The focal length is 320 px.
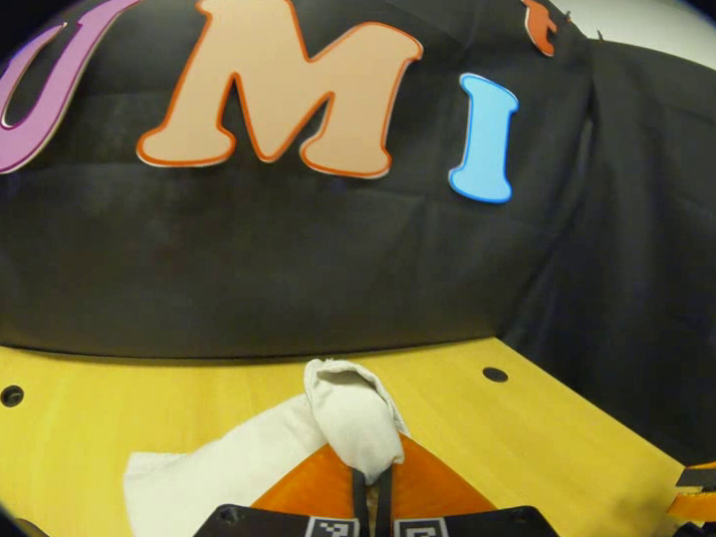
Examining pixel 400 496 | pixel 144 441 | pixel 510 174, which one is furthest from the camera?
pixel 510 174

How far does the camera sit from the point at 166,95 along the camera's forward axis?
27.3cm

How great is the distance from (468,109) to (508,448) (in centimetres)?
61.0

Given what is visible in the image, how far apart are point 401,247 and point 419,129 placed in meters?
0.22

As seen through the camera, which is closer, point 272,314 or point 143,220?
point 143,220

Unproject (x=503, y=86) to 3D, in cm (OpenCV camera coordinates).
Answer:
(27.1, -41.3, 47.9)

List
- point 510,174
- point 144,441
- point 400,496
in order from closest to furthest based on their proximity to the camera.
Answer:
point 400,496 < point 144,441 < point 510,174

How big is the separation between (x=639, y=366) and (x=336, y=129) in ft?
3.19

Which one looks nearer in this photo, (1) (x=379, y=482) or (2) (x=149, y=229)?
(1) (x=379, y=482)

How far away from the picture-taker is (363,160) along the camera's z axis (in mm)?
424

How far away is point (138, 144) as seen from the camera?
0.29 metres

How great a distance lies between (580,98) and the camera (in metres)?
0.57

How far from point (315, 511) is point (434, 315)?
0.55m

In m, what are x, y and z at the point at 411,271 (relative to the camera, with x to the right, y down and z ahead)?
(0.091, 0.005, 0.534)

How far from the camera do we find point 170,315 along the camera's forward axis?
0.40 m

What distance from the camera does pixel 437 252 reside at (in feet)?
1.78

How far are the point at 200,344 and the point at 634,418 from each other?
3.647 ft

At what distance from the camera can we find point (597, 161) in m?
0.68

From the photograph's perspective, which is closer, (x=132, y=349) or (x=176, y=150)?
(x=176, y=150)

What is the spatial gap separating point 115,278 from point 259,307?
0.725ft

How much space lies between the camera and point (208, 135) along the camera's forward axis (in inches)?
12.66

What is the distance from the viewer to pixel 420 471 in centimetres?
9.5

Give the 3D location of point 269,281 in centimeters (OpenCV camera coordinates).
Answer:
(-12.5, 1.9, 43.8)
